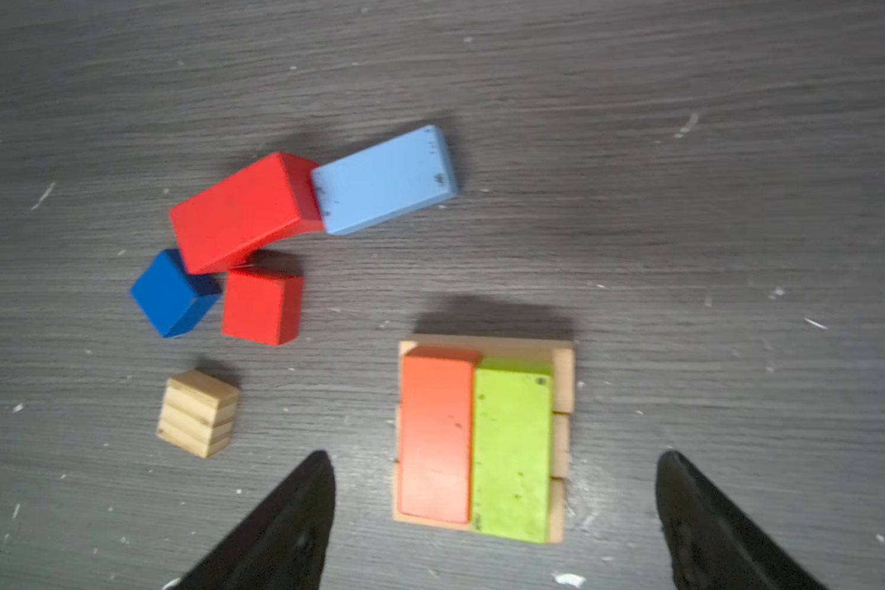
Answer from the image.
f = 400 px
- Please say if the red notched block at (258, 209) is on the left or right of the tool. Tell me briefly.
- left
- How much does the wrist need to advance for the fingertips to be even with the orange bar at (435, 445)? Tell me briefly.
- Estimated 4.4 cm.
- Identify whether the orange bar at (435, 445) is left or right of the gripper in the image. Tell me briefly.
- I'm going with left.
- State the distance between the gripper fingertips and the lime green bar at (510, 384). Tell me briefly.
- I'd put it at 5.6 cm.
- I'm the arm. In my wrist camera, how far is the red notched block at (258, 209) above or below where I'm pointing? Tell me briefly.
- Moving 2.2 cm up aligns it.
